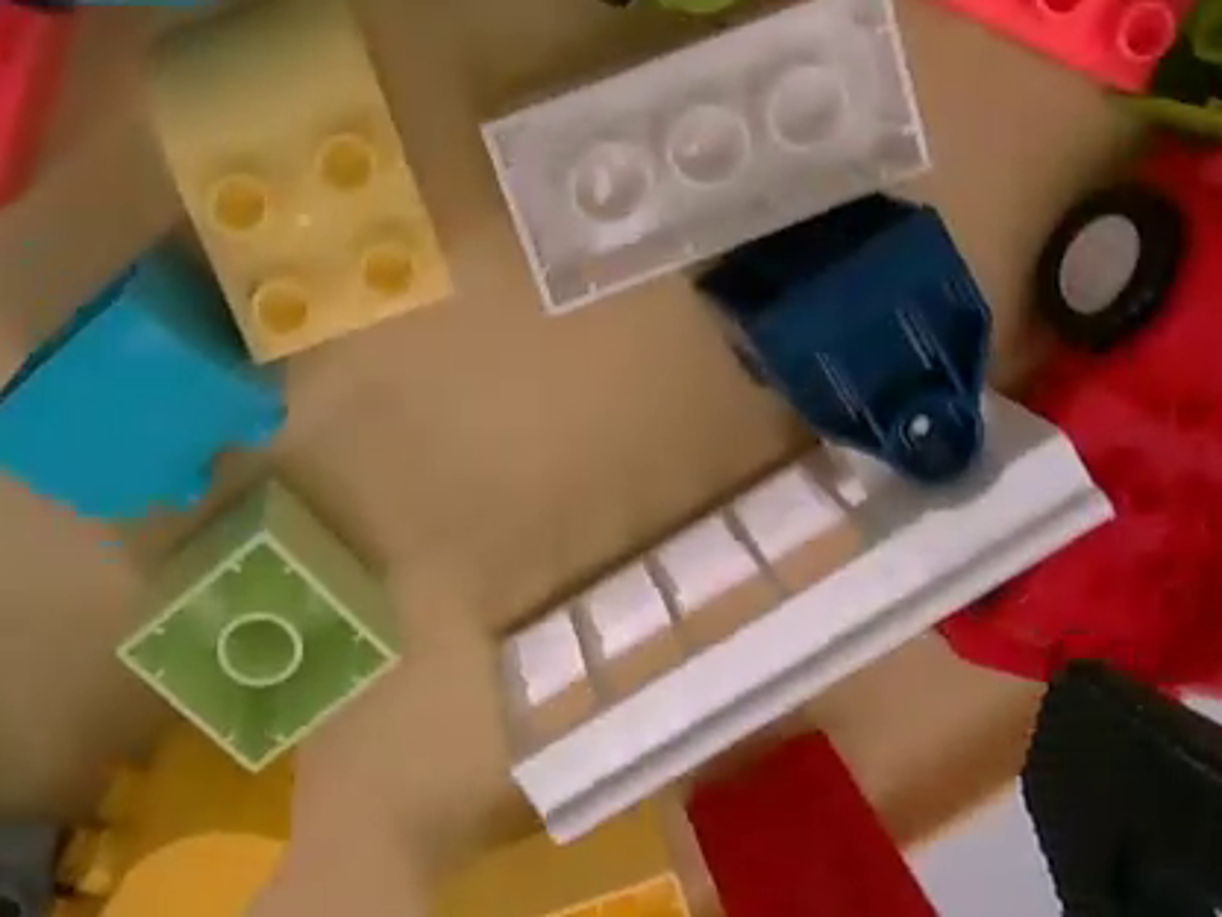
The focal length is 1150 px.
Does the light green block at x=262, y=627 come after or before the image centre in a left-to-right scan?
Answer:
Before
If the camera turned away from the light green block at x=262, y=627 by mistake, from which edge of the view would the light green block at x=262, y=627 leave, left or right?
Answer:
Left
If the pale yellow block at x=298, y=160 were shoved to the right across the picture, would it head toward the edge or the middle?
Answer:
The middle
